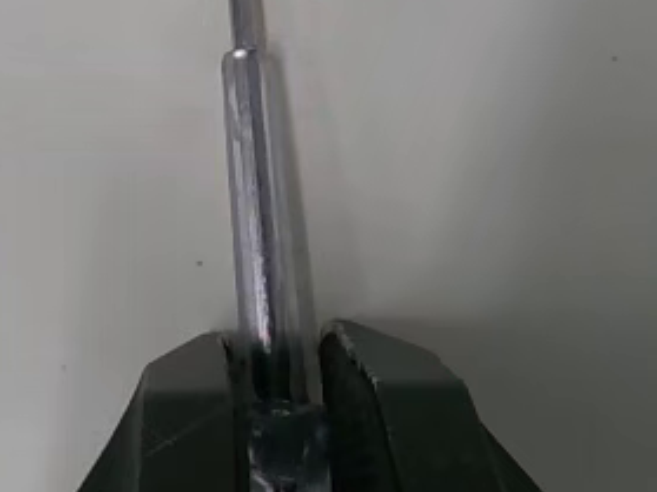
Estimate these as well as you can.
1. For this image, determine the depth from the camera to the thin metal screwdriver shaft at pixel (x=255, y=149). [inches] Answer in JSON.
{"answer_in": 3.9}
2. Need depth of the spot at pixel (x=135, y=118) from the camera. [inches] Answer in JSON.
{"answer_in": 3.9}
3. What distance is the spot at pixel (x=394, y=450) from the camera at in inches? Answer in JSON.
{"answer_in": 2.8}
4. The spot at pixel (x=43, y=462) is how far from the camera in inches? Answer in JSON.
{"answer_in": 3.8}
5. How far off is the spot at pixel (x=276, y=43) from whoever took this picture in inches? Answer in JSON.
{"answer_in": 4.0}
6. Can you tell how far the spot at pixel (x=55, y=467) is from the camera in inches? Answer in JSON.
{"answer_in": 3.8}
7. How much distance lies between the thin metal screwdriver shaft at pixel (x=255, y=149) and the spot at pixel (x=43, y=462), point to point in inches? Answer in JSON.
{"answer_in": 1.6}
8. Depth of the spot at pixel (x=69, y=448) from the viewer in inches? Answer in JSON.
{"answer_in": 3.8}
